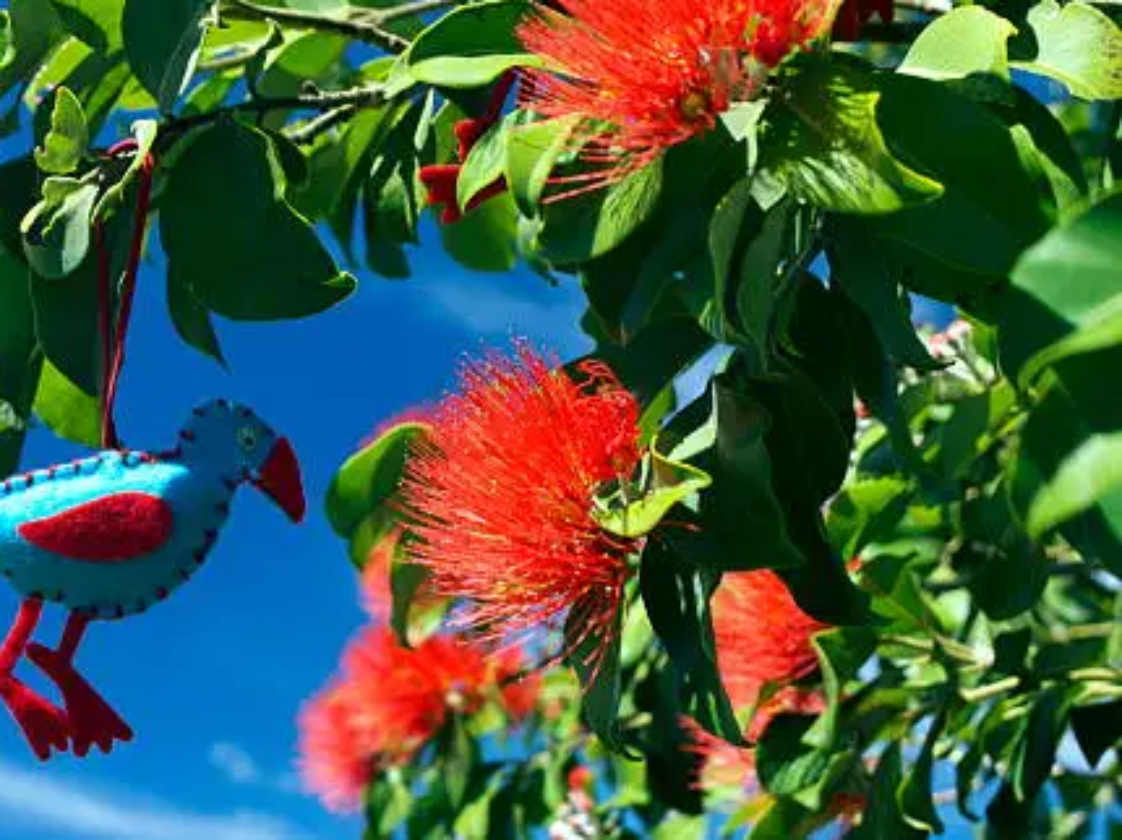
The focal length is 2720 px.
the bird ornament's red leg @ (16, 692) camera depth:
0.779 m
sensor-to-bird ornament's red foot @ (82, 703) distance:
0.782 m
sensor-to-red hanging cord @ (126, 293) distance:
0.785 m
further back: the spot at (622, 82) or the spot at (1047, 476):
the spot at (622, 82)
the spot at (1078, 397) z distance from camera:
0.542 m
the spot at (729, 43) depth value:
0.678 m
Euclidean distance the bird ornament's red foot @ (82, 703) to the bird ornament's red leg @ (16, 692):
0.019 m
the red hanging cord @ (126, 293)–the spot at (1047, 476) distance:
0.313 m
